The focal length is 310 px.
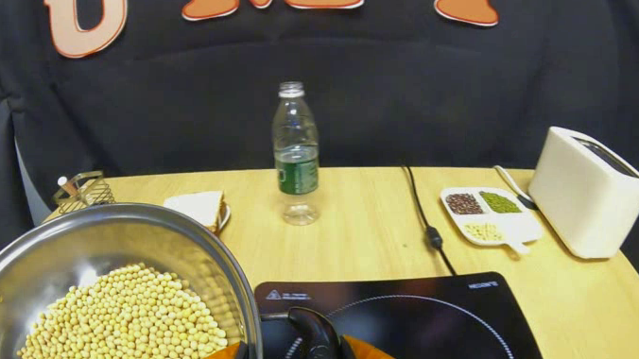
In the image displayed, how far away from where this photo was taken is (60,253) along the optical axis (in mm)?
184

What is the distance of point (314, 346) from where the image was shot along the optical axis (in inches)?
4.58

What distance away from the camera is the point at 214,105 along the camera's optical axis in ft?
1.95

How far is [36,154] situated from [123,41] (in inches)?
17.85

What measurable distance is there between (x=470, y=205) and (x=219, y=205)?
40.9 centimetres

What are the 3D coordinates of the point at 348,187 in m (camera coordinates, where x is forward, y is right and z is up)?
(0.555, 0.054, -0.016)

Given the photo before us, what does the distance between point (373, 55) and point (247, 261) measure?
1.586 ft

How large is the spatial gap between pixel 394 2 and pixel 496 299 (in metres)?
0.58

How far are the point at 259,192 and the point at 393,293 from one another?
35.3 centimetres

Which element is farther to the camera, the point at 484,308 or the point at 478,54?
the point at 478,54

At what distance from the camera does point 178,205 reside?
0.44 meters

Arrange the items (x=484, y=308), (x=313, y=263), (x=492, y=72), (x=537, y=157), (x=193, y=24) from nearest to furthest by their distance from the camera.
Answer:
(x=484, y=308), (x=313, y=263), (x=193, y=24), (x=492, y=72), (x=537, y=157)

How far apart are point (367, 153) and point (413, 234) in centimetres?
28.6

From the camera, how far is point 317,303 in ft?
0.85

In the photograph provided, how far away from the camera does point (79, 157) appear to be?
63.7 cm

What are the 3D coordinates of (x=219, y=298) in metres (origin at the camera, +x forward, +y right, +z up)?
(0.177, -0.065, -0.089)

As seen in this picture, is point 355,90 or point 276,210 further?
point 355,90

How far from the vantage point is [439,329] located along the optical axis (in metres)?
0.22

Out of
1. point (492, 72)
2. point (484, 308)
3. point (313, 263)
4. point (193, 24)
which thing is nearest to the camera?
point (484, 308)

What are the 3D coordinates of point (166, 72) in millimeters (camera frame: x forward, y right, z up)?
(544, -313, 269)

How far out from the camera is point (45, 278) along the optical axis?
0.17 meters

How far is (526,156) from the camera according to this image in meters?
0.65
